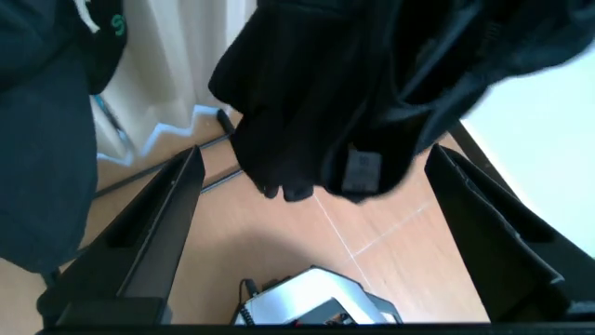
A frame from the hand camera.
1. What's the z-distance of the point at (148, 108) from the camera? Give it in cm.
Roughly 108.6 cm.
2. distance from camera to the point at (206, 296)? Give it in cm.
Roughly 106.0 cm.
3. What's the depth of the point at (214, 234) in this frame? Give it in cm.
Roughly 113.9 cm.
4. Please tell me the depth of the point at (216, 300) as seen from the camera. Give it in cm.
Roughly 106.1 cm.
